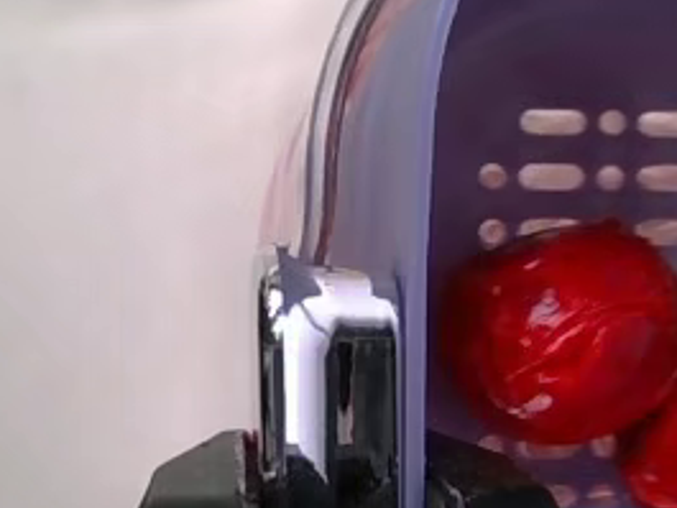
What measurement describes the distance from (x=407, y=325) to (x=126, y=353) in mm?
107

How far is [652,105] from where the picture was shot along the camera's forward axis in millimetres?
153

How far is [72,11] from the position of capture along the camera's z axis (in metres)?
0.180

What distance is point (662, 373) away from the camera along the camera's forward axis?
0.135m

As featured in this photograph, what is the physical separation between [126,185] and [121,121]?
11 mm

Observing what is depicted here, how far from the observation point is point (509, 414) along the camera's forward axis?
0.131 metres

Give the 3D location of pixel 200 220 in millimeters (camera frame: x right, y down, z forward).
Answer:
(-25, -6, 180)

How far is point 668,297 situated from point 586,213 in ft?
0.070

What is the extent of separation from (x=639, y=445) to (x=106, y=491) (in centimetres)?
9.0

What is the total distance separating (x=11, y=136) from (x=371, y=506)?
0.404ft

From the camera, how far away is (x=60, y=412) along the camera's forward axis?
17.3cm

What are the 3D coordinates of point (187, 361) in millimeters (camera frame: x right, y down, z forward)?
(-27, 19, 177)

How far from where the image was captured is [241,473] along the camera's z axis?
0.271 feet

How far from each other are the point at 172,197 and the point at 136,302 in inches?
0.78

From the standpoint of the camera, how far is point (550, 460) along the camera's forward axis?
0.474 ft

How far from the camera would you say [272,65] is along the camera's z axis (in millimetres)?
186

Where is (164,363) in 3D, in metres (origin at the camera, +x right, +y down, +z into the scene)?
(-0.031, 0.020, 0.177)

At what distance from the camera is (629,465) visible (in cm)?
14.4
